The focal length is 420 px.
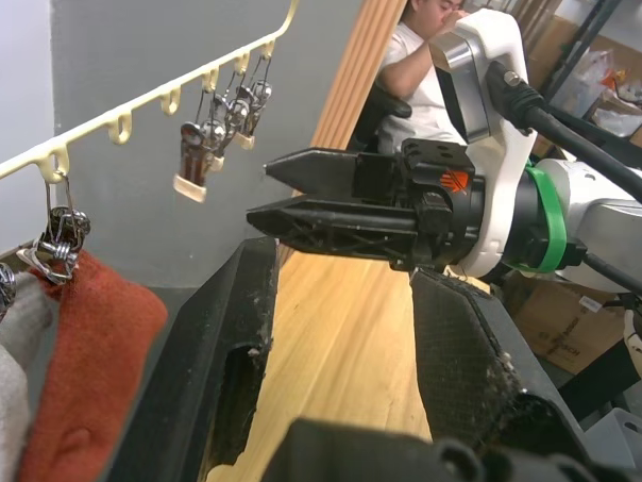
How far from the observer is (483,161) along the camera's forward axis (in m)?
0.183

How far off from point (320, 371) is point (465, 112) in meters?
0.353

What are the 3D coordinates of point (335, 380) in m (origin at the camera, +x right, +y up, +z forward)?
(0.015, -0.149, 0.449)

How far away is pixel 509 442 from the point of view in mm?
63

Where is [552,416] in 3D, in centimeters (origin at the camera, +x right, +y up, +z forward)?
(3.3, -2.5, 6.1)

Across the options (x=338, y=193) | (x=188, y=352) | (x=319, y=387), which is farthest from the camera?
(x=319, y=387)

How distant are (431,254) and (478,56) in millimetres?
77

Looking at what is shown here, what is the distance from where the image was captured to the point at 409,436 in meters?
0.049

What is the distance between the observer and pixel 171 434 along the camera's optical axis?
0.167ft

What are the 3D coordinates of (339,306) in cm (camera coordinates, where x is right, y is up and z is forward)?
(2.3, -8.4, 54.0)

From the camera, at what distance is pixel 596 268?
0.197 meters

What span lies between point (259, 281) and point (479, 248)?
0.131 metres

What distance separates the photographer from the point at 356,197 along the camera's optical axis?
0.226 m

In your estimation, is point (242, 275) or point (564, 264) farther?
point (564, 264)

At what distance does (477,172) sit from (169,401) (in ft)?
0.543

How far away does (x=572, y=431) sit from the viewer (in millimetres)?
59

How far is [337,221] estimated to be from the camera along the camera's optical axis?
0.163 metres

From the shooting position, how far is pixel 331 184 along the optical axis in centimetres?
22.4

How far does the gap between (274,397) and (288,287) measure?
167 mm

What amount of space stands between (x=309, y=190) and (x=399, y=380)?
31.0 centimetres

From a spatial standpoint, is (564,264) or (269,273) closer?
(269,273)

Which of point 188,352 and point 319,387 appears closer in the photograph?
point 188,352

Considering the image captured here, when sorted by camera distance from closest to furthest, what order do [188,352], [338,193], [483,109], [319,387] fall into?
[188,352] < [483,109] < [338,193] < [319,387]
